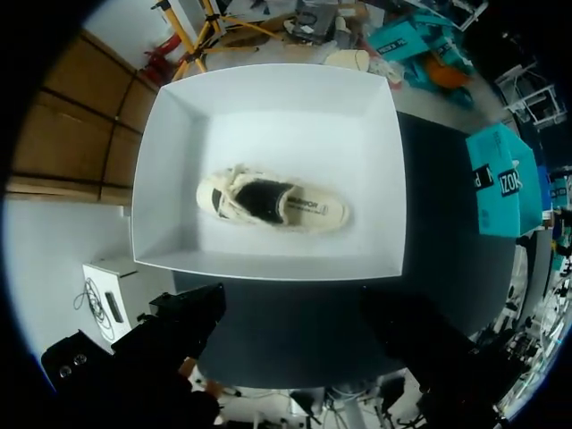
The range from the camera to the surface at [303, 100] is 30.2 cm.
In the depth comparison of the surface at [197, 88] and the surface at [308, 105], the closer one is the surface at [197, 88].
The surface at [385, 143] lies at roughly 24.1 cm from the camera.
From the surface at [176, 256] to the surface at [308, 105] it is 37.0 cm.
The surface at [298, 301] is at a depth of 34.5 cm.
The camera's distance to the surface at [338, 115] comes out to 34.2 cm.
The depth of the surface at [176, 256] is 27.8 cm.
